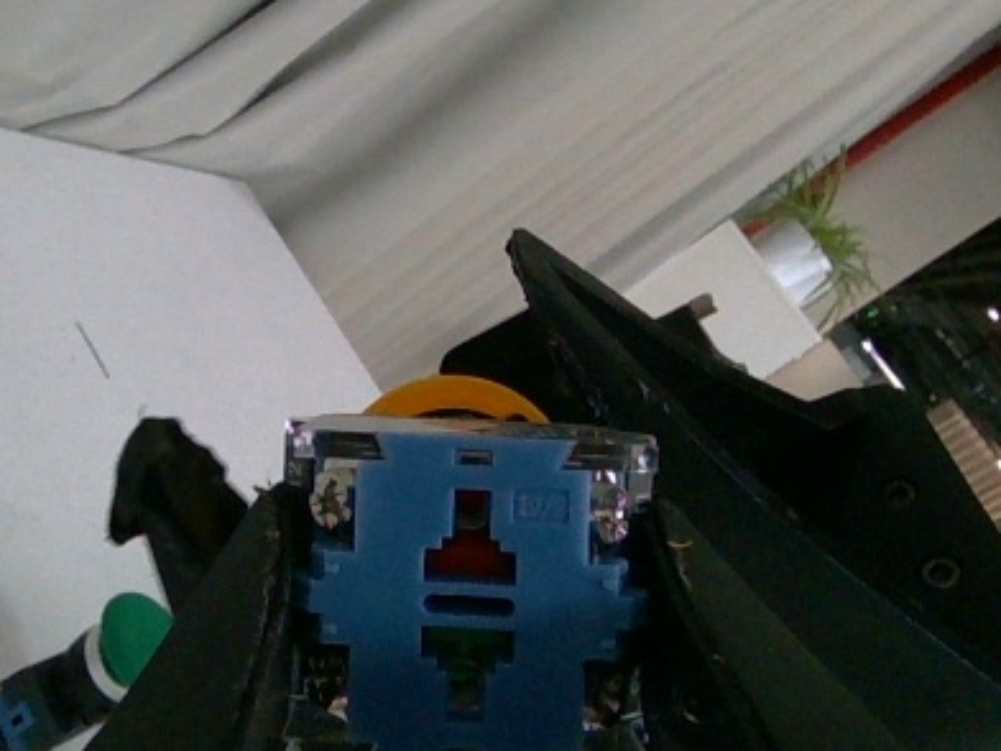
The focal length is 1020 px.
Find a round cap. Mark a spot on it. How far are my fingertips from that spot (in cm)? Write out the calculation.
Where the fingertips would meet: pixel (450, 495), depth ≈ 10.2 cm
Round cap: pixel (136, 622), depth ≈ 33.4 cm
Ahead = object depth - fingertip depth = 33.4 - 10.2 = 23.2 cm
Right of the fingertips ≈ -8.2 cm
Down from the fingertips ≈ 9.0 cm
Straight-line distance = √(ahead² + right² + down²) = √(23.2² + (-8.2)² + 9.0²) = 26.2 cm
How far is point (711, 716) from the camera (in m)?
0.076
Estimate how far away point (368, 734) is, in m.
0.086
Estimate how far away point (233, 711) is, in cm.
7.0
